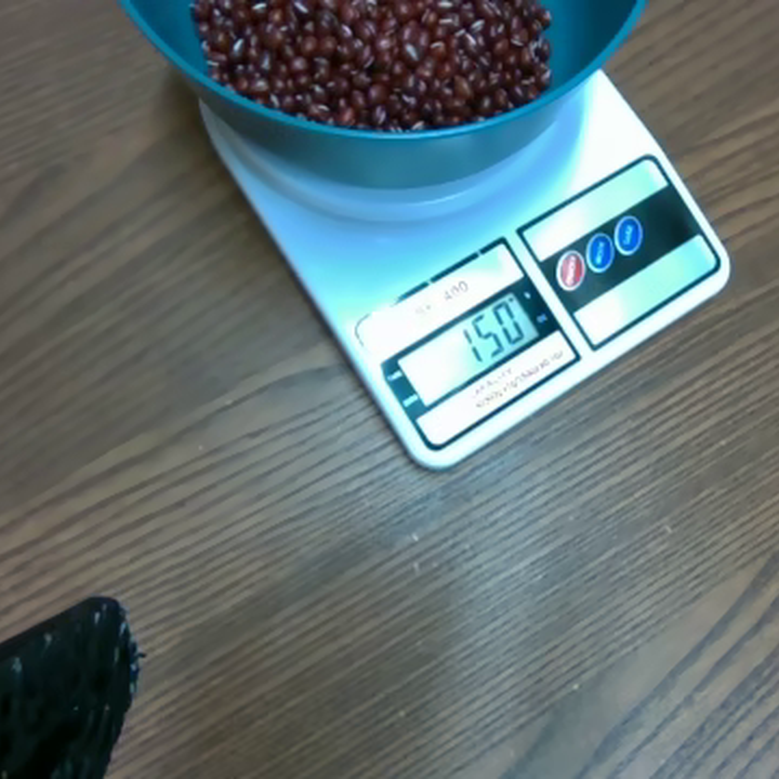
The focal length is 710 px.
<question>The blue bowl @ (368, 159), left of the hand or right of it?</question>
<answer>Left, I think.</answer>
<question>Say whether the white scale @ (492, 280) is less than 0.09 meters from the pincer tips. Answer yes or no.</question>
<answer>No</answer>
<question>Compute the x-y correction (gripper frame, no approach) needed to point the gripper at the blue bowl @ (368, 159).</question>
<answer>Move 3.2 centimeters to the left and 4.3 centimeters up.</answer>
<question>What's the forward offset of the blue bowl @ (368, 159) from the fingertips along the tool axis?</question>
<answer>Approximately 14.3 centimeters.</answer>
